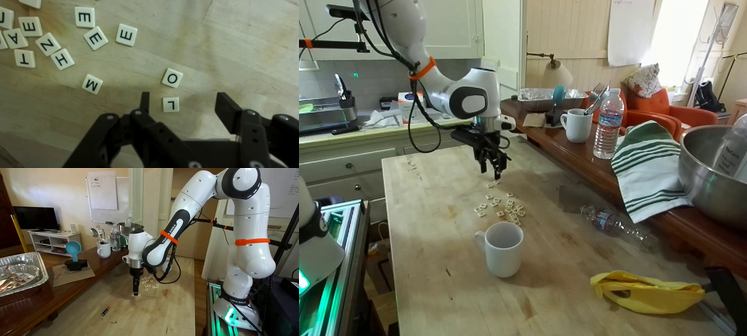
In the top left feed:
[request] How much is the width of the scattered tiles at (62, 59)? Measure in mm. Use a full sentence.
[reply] For the scattered tiles at (62, 59), the width is 20 millimeters.
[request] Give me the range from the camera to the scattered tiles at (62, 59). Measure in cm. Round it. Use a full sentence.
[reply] The scattered tiles at (62, 59) has a depth from the camera of 18 centimeters.
